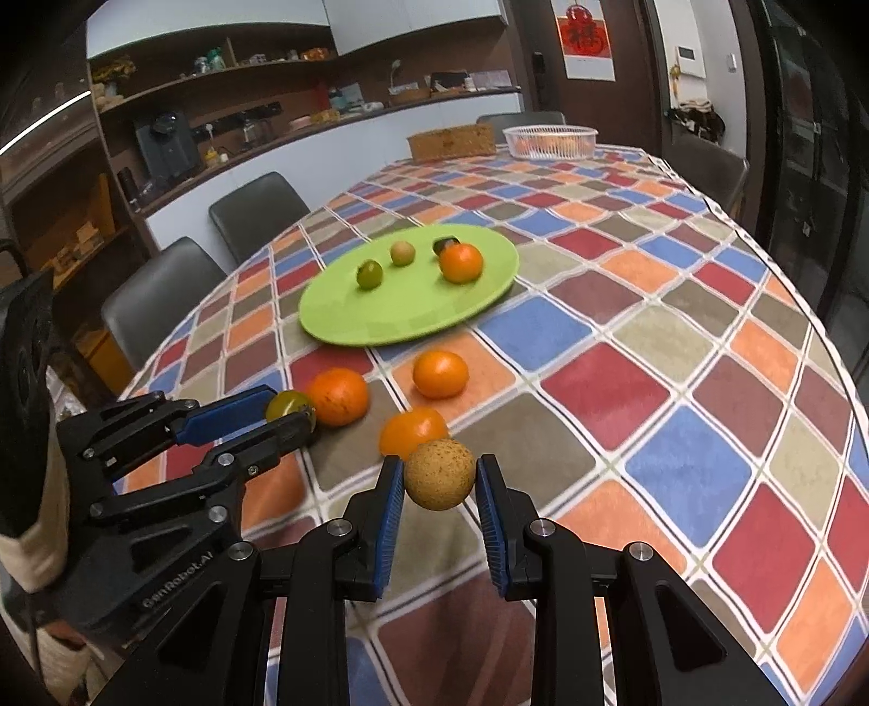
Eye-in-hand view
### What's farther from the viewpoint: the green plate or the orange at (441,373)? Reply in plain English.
Checking the green plate against the orange at (441,373), the farther from the camera turns out to be the green plate.

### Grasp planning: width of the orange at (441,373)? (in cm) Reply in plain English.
The orange at (441,373) has a width of 3.5 cm.

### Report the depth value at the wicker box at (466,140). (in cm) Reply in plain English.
From where the picture was taken, the wicker box at (466,140) is about 80.4 cm away.

